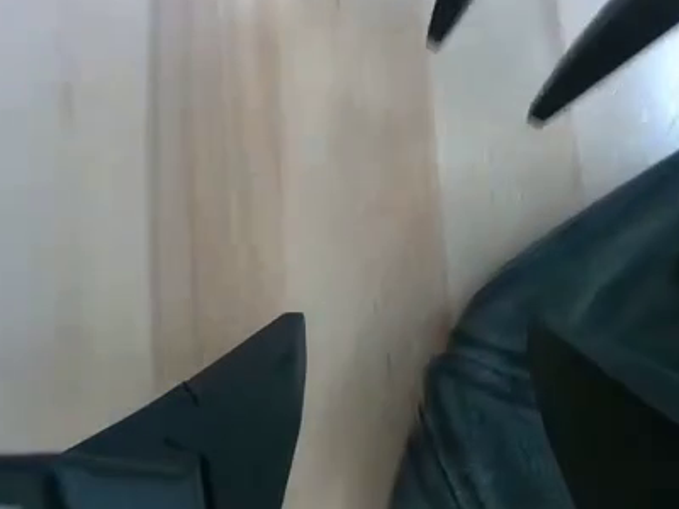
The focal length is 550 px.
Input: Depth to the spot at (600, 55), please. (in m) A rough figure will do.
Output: approx. 0.12 metres
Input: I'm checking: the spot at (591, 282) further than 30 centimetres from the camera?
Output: nope
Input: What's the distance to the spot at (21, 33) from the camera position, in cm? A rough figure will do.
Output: approx. 14 centimetres
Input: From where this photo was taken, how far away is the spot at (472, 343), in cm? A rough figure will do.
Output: approx. 14 centimetres
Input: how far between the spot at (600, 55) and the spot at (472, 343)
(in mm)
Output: approx. 73 millimetres
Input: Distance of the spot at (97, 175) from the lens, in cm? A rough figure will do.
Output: approx. 14 centimetres
